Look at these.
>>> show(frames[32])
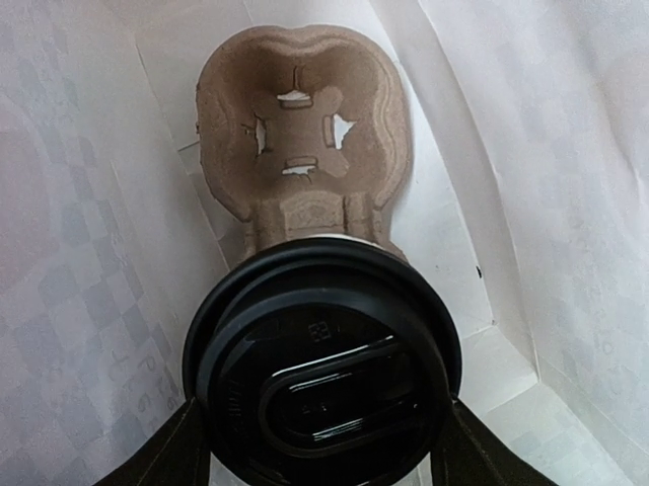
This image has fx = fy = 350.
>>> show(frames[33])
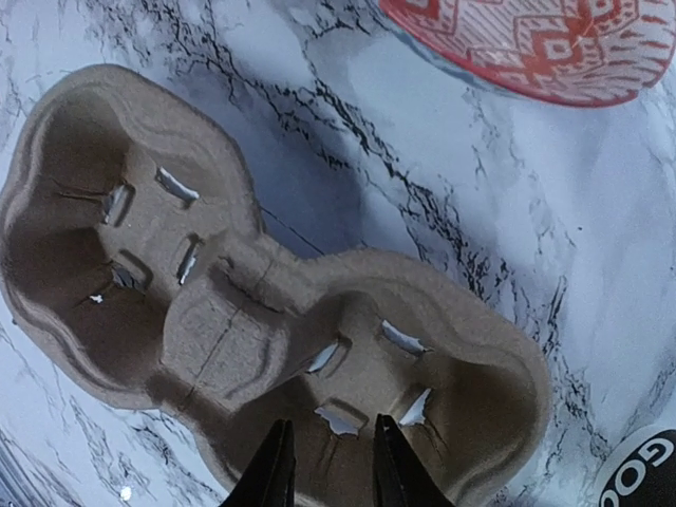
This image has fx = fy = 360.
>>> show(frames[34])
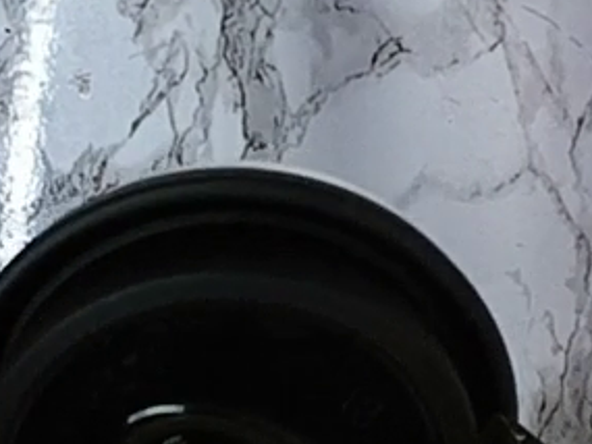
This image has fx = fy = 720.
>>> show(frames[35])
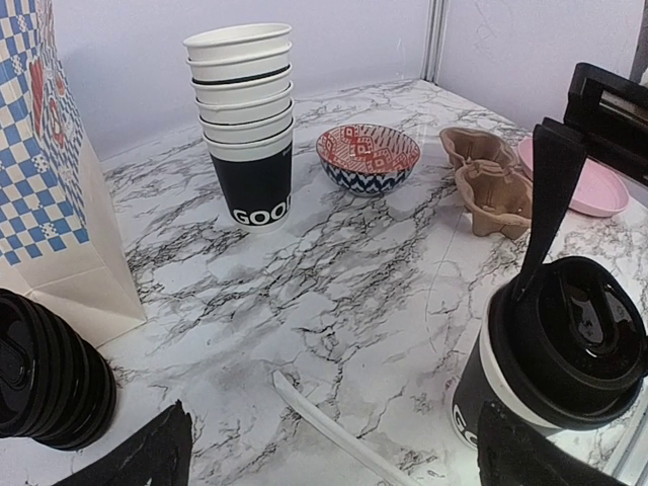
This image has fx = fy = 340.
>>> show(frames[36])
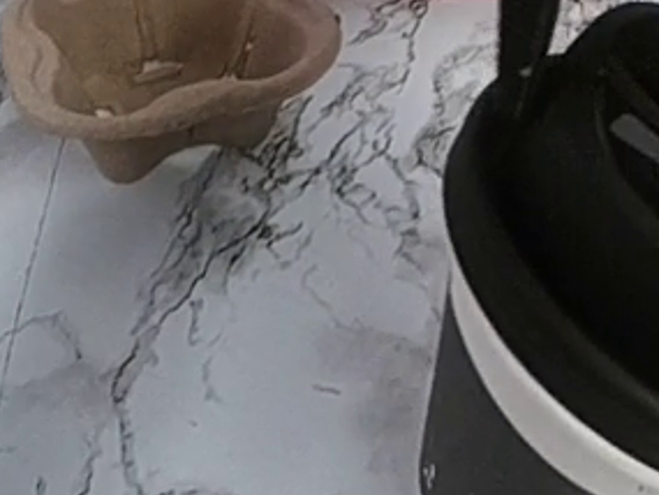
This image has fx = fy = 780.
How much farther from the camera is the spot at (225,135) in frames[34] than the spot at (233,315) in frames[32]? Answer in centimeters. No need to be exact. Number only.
13
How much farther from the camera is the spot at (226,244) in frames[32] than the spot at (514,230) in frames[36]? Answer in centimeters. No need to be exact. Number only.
11
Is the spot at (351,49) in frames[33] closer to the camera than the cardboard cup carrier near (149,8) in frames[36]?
Yes
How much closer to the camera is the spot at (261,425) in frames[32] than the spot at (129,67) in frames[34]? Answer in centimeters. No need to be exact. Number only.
12
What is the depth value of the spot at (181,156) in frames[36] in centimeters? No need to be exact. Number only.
27
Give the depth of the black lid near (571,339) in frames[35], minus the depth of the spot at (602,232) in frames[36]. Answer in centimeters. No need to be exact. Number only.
2
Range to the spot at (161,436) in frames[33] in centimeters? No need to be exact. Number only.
15
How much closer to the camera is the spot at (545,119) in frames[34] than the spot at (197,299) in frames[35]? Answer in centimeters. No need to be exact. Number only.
7
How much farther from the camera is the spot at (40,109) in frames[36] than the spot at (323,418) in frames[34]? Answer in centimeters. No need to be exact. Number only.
12
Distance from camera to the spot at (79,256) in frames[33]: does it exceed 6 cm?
Yes
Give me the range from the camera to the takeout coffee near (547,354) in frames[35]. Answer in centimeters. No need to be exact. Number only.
11
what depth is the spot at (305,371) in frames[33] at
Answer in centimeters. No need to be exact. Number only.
14
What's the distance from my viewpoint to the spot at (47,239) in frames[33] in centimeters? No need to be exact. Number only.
11
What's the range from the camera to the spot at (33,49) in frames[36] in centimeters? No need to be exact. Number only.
23
